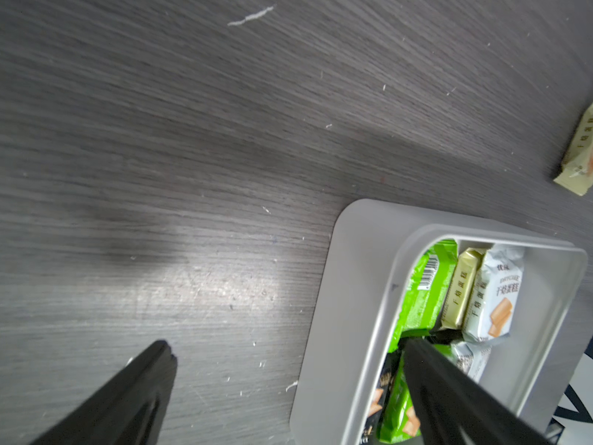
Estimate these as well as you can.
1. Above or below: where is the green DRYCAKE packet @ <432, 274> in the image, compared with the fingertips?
above
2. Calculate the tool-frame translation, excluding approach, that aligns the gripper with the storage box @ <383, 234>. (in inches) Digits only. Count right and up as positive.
2.1, 0.9
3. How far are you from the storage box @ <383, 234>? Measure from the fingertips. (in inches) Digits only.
2.9
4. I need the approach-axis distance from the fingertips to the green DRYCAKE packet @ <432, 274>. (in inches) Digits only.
3.1
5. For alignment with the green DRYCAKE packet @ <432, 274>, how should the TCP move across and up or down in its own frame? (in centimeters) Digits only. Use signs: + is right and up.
10.8, -2.6
